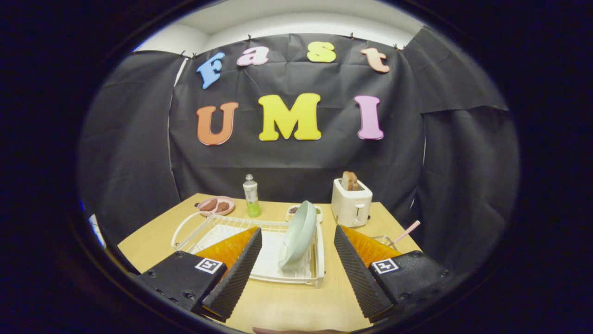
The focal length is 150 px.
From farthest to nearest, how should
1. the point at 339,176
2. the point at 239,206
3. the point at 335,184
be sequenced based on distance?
the point at 339,176, the point at 239,206, the point at 335,184

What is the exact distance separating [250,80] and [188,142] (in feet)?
2.028

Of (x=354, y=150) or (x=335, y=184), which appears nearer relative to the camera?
(x=335, y=184)

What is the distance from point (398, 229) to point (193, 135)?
1265mm

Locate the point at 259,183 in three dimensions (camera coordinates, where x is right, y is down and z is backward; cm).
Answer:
(-24.0, 8.5, -83.8)

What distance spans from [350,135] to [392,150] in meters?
0.292

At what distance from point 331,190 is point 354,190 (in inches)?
11.23

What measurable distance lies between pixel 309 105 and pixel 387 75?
0.605 meters

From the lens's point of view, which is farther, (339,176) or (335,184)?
(339,176)

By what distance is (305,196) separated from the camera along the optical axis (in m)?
0.847

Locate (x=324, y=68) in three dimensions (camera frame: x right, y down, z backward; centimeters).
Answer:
(13.6, -68.6, -66.4)

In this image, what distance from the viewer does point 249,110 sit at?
742 mm

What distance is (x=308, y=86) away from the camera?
702mm

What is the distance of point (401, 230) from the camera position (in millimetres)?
444

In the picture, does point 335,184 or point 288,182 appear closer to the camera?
point 335,184

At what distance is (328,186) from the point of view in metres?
0.831

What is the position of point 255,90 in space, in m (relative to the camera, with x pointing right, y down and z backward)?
(-0.264, -0.531, -0.712)

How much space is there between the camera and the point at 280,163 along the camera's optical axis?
2.655ft

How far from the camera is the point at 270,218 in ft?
1.984

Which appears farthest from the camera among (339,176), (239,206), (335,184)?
(339,176)

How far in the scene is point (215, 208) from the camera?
630 mm

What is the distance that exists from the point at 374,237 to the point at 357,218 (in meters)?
0.112

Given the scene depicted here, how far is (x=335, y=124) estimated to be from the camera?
0.750m
